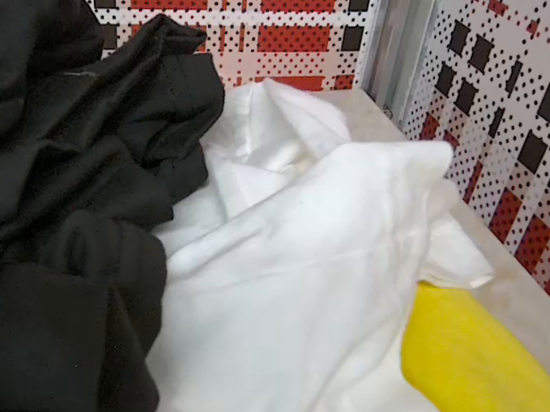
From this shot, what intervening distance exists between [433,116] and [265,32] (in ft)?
0.535

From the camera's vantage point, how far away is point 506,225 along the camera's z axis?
437mm

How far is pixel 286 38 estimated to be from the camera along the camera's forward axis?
0.506m

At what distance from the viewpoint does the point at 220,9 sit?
0.478m

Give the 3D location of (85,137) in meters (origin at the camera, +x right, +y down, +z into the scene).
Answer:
(-0.064, -0.021, 0.173)

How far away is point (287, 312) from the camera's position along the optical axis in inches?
5.87

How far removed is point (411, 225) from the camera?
0.560 ft

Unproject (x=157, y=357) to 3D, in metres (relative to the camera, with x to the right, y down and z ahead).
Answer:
(-0.031, 0.037, 0.139)

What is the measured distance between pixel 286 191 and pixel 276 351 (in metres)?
0.042

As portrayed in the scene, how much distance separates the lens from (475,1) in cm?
44.7

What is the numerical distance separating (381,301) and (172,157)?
0.089m

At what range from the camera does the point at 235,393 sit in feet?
0.468

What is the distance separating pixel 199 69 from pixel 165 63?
0.52 inches

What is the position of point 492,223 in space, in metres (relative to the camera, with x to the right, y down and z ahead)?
(0.158, 0.012, 0.450)

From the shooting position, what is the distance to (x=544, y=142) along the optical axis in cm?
39.8

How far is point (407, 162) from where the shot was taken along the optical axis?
0.538 feet
